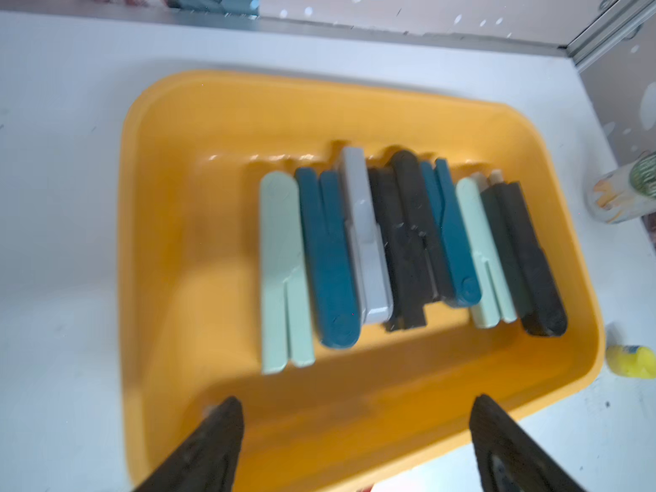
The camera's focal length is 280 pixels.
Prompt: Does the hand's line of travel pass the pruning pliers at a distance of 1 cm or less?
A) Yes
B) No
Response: B)

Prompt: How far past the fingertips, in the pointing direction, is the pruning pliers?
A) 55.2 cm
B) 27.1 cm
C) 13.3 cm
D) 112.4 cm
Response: C)

